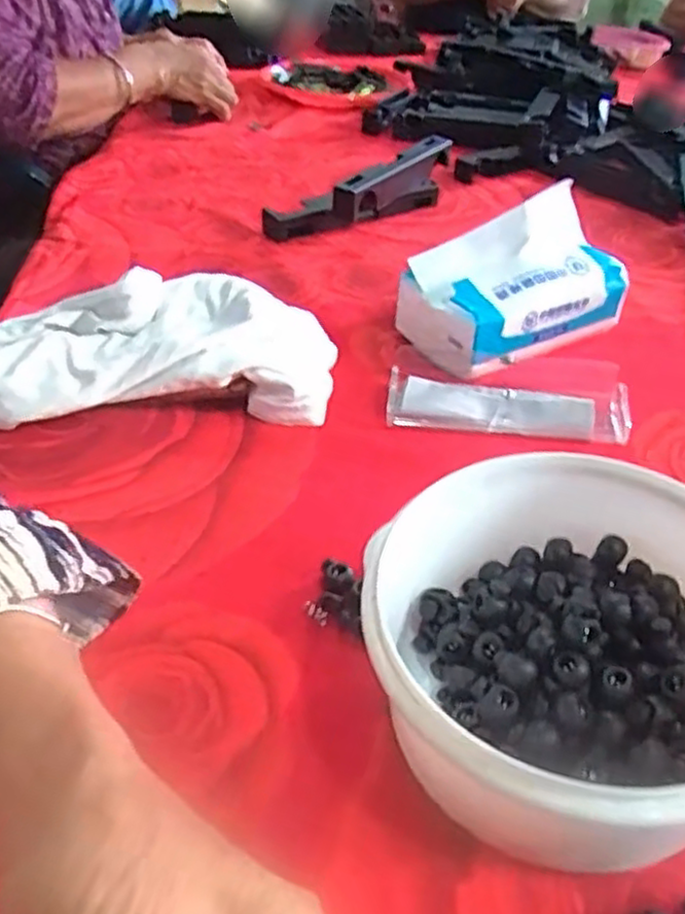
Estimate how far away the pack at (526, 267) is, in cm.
54.5
